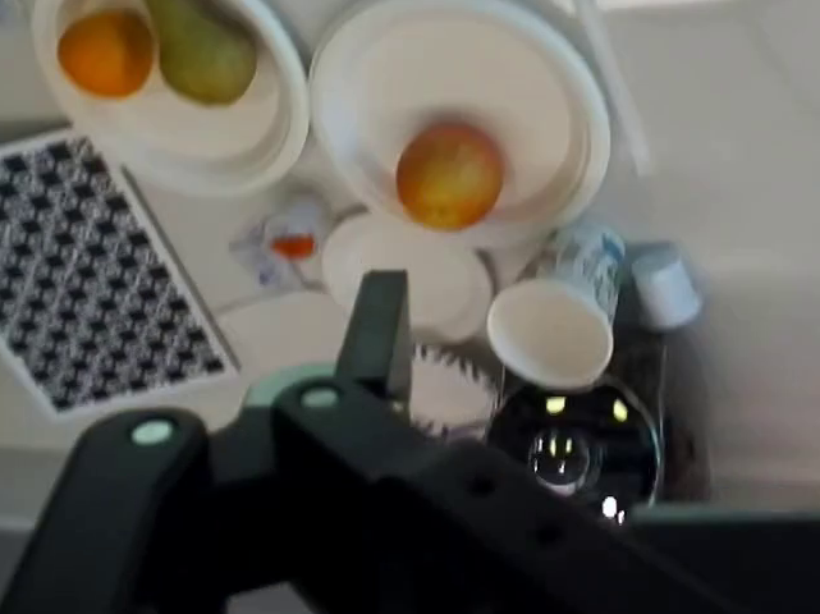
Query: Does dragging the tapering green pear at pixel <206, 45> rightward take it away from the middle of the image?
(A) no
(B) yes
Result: (A)
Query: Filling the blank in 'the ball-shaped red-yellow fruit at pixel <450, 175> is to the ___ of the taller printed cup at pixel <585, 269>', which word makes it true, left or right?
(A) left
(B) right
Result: (A)
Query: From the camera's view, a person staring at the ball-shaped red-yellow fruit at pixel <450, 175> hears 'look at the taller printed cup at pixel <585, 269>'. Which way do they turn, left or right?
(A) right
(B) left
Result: (A)
